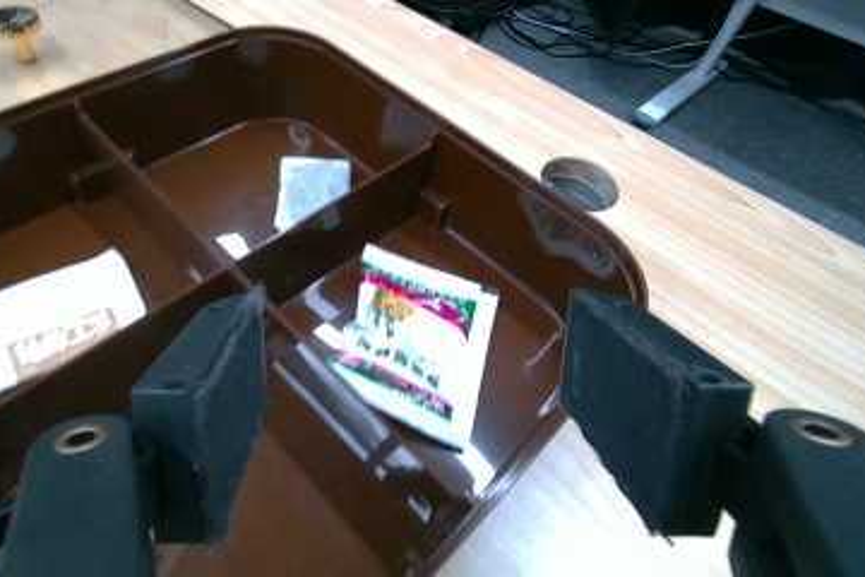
How broad is the colourful packet at (409, 357)? Roughly is fine.

The physical width of the colourful packet at (409, 357) comes out to 66 mm.

